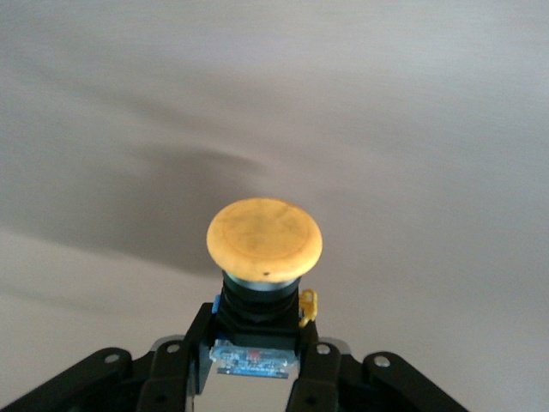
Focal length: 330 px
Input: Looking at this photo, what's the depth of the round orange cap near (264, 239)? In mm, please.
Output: 107 millimetres
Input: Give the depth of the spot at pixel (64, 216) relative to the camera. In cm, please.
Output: 18.0 centimetres
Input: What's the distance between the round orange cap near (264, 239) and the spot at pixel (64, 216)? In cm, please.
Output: 13.4 centimetres
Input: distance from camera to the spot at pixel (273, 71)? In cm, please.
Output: 14.2 centimetres
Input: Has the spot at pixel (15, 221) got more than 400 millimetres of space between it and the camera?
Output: no
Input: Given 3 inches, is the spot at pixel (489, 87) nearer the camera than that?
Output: no
